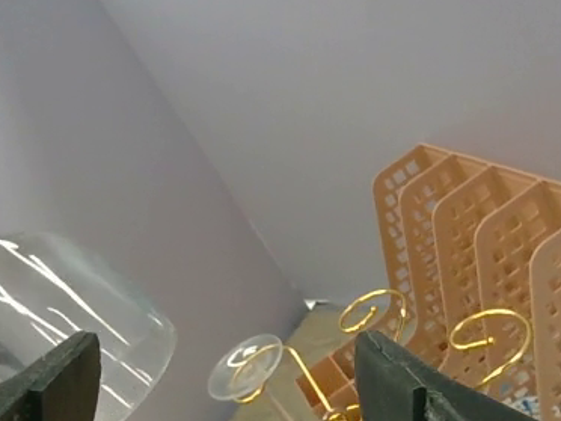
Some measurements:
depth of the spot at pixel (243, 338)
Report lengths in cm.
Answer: 108.0 centimetres.
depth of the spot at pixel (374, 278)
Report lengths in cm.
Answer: 103.8 centimetres.
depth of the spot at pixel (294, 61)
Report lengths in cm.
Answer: 84.1 centimetres.
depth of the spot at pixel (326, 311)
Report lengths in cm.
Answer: 111.6 centimetres.
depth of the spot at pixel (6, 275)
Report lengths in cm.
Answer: 24.4 centimetres.
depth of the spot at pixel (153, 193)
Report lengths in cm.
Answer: 99.9 centimetres.
